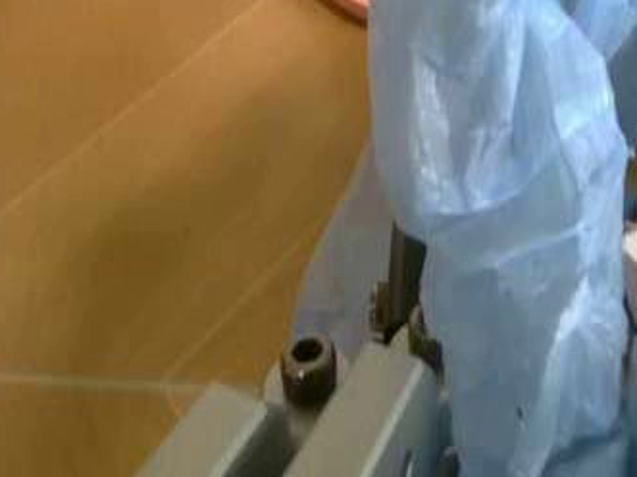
[request] Find the distance between pixel (276, 289) and the camera. Roughly is fine.
[reply] ~44 cm
[request] Find the distance between pixel (70, 404) and the camera. Roughly is fine.
[reply] ~42 cm
[request] Find the distance between pixel (253, 256) and the camera. Roughly is fine.
[reply] ~44 cm
